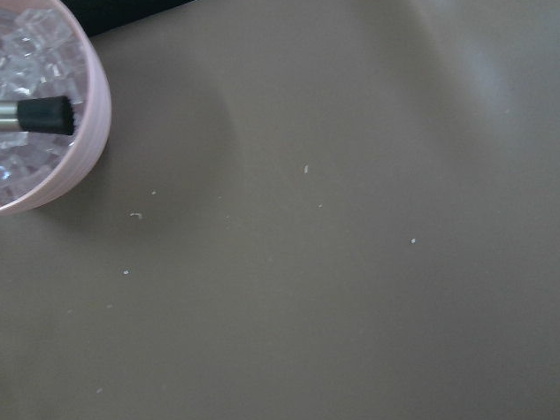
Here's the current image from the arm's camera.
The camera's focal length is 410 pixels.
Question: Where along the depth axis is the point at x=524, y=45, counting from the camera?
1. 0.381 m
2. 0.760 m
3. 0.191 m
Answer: 1

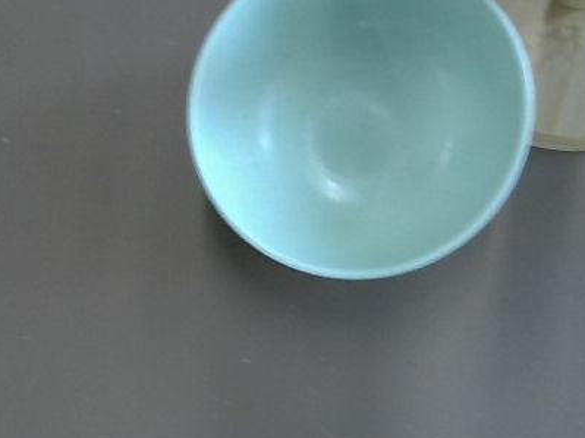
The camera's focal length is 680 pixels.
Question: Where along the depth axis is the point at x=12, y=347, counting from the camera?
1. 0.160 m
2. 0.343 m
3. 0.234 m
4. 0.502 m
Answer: 2

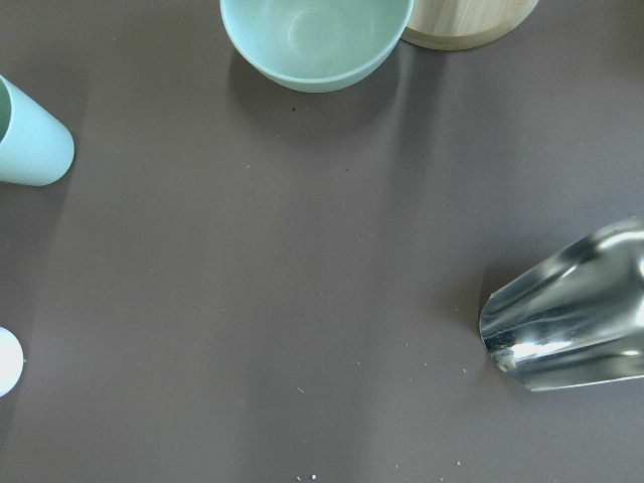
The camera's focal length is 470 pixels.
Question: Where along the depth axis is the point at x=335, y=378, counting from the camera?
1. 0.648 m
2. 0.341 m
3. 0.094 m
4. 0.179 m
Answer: 2

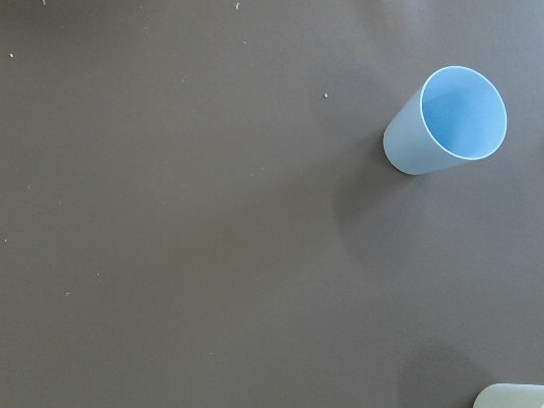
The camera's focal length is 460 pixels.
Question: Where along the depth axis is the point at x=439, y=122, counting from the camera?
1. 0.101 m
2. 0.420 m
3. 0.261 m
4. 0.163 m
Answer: 2

